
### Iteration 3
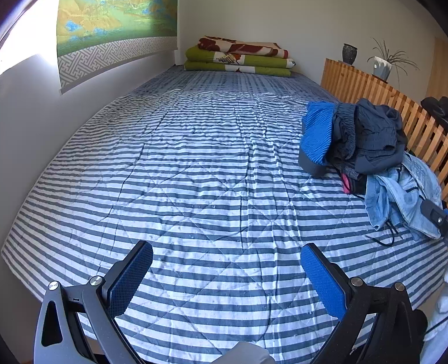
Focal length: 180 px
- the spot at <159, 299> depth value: 196 mm
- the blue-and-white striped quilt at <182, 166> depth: 389 mm

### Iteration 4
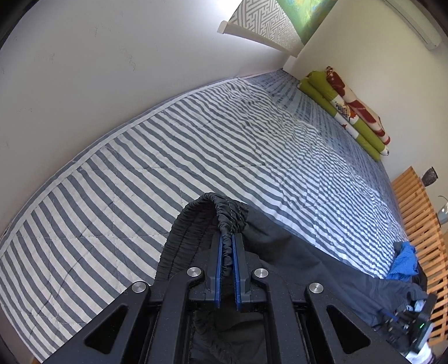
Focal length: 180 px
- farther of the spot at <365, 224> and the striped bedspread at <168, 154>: the spot at <365, 224>
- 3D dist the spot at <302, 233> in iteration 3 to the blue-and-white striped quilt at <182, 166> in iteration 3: 279 mm
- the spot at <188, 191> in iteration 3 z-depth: 337 mm
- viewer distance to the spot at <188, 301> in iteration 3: 198 mm
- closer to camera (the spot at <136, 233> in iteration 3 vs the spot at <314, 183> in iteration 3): the spot at <136, 233> in iteration 3
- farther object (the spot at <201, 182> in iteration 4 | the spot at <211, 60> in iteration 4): the spot at <211, 60> in iteration 4
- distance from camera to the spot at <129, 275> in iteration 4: 169 mm
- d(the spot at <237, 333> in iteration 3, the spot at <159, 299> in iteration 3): 115 mm
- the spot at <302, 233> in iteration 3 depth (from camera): 272 mm
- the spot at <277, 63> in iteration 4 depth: 1115 mm
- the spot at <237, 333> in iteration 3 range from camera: 166 mm
